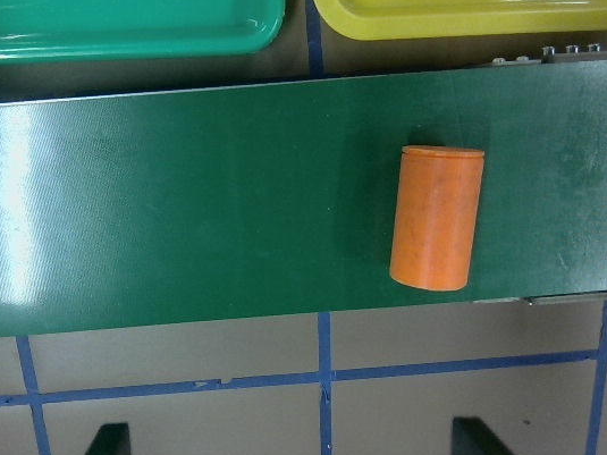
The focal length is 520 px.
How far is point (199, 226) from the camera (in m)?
0.34
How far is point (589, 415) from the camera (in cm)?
46.3
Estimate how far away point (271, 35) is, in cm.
34.9
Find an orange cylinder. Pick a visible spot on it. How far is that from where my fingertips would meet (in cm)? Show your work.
Where the fingertips would meet: pixel (288, 435), depth ≈ 16.0 cm
Orange cylinder: pixel (439, 190), depth ≈ 30.4 cm
Ahead = object depth - fingertip depth = 30.4 - 16.0 = 14.4 cm
Right of the fingertips ≈ 9.7 cm
Down from the fingertips ≈ -8.8 cm
Total distance = √(ahead² + right² + down²) = √(14.4² + 9.7² + (-8.8)²) = 19.5 cm
